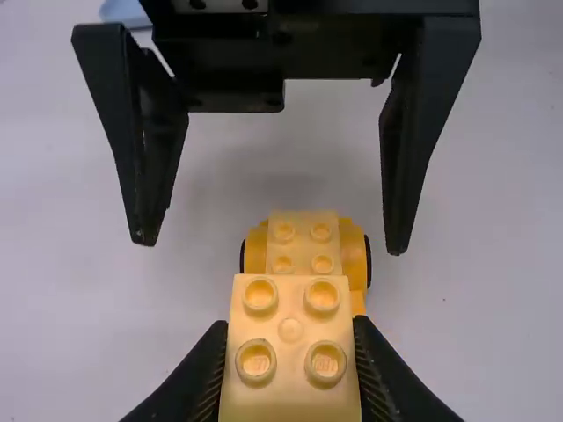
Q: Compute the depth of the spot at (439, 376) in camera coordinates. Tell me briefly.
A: Measured from the camera, the spot at (439, 376) is 149 mm away.
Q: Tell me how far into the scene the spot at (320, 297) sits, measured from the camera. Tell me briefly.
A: The spot at (320, 297) lies at roughly 92 mm from the camera.
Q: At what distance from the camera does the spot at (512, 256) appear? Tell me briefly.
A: The distance from the camera to the spot at (512, 256) is 181 mm.
